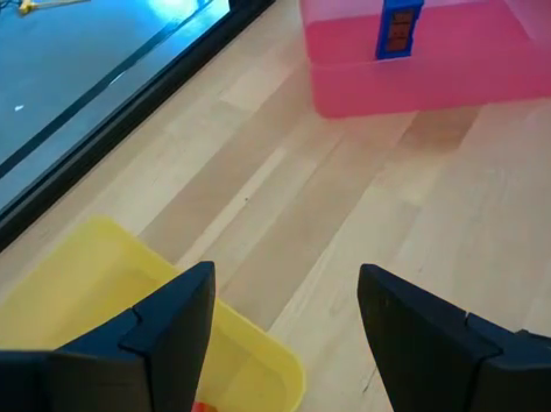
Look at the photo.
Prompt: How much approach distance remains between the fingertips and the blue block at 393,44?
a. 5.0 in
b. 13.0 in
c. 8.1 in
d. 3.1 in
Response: b

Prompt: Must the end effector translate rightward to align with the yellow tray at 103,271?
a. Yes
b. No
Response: b

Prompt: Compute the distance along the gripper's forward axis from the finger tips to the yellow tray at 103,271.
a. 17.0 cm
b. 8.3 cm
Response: a

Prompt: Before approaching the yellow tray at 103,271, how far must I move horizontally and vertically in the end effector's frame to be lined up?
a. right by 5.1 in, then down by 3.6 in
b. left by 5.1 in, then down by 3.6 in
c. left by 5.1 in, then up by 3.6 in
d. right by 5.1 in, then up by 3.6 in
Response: b

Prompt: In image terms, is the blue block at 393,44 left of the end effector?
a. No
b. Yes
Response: a

